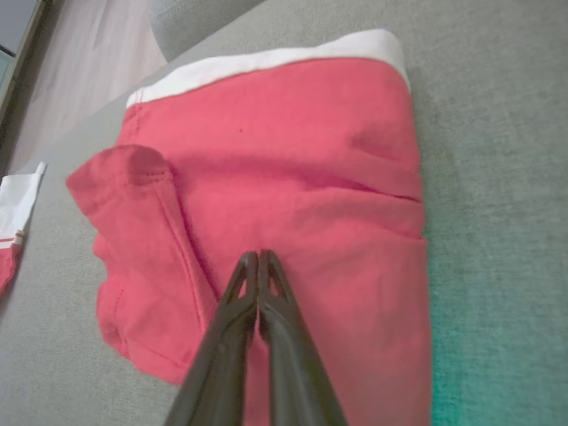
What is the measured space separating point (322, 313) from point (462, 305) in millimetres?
54

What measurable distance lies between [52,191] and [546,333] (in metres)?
0.42

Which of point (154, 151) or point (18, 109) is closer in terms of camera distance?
point (154, 151)

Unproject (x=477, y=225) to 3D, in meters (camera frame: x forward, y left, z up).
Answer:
(0.112, -0.070, -0.005)

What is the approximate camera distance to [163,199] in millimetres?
111

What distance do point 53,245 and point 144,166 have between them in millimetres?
238

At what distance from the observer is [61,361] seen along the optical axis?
20.6 centimetres

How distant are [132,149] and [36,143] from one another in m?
2.01

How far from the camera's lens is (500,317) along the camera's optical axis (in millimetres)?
101

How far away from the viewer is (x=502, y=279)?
104 mm

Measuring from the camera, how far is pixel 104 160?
112mm

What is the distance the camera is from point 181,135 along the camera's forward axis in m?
0.13

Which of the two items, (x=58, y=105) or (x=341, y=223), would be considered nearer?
(x=341, y=223)

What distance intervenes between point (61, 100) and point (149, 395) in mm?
1942

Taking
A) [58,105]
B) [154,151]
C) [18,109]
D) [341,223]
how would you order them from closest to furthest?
[341,223], [154,151], [58,105], [18,109]

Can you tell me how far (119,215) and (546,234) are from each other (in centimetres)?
15.5

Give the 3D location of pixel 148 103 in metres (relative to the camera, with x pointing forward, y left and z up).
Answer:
(0.169, 0.080, 0.064)

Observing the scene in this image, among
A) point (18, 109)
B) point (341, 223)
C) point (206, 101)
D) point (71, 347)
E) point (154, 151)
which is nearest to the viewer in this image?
point (341, 223)

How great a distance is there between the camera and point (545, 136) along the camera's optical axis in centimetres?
11.3

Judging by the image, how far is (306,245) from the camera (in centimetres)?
9.5

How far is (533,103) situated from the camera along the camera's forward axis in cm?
11.9

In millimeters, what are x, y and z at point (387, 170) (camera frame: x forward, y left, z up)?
(97, -32, 13)

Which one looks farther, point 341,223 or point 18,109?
point 18,109
